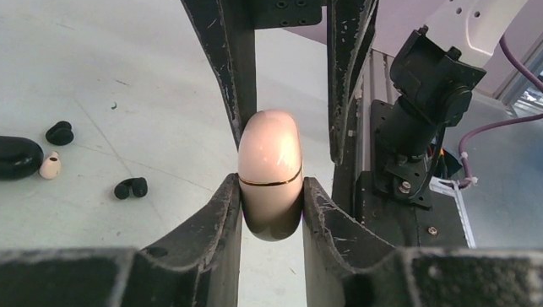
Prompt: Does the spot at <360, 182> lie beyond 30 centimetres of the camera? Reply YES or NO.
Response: YES

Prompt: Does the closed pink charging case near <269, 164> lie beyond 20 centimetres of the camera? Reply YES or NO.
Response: NO

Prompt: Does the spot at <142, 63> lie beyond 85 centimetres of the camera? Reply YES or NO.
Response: NO

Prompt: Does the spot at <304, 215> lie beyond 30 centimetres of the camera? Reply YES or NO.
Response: NO

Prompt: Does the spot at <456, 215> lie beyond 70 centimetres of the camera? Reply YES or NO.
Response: NO

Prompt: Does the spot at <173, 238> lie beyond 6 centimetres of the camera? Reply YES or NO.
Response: YES

